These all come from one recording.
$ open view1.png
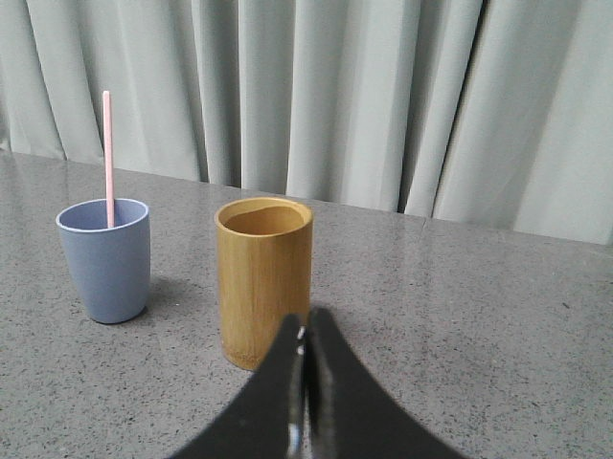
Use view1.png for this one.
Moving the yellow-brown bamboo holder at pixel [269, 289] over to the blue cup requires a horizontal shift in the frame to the left.
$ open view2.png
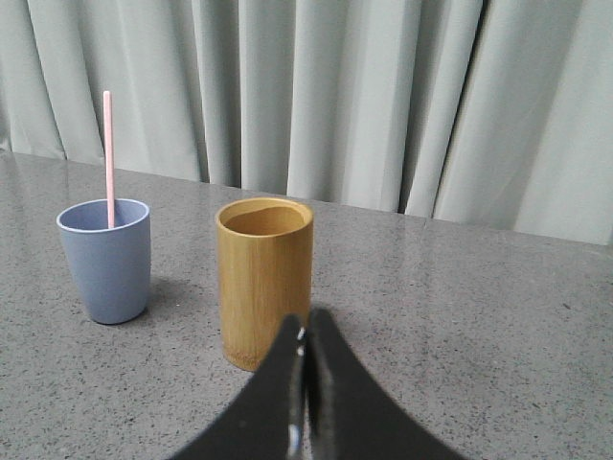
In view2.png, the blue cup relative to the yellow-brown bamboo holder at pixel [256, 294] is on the left.
